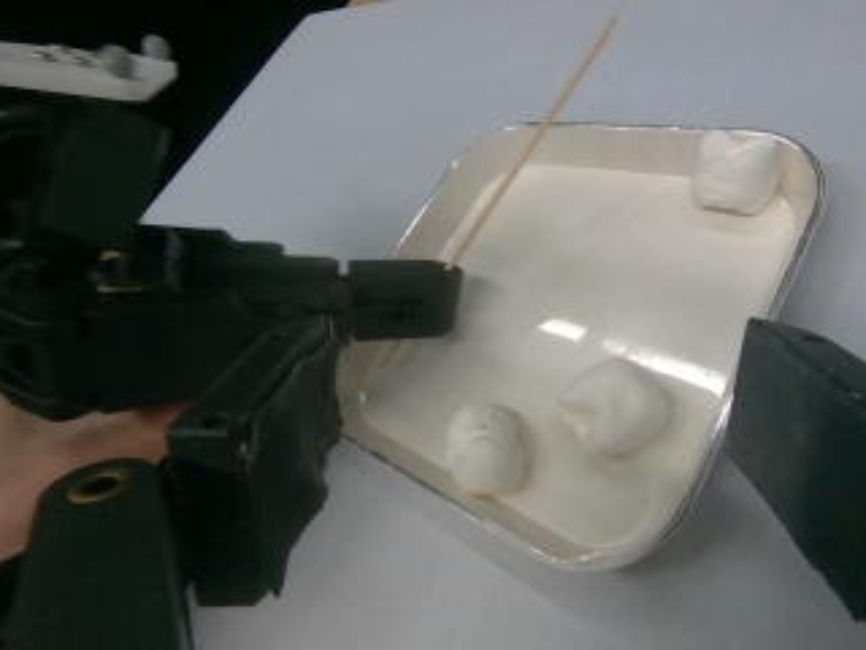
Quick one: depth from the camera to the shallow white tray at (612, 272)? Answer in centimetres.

Roughly 21.2 centimetres

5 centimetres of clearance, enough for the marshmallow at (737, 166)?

Yep

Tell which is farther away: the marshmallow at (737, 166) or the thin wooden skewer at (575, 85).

The thin wooden skewer

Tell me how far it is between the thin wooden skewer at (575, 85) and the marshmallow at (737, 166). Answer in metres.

Roughly 0.120 metres

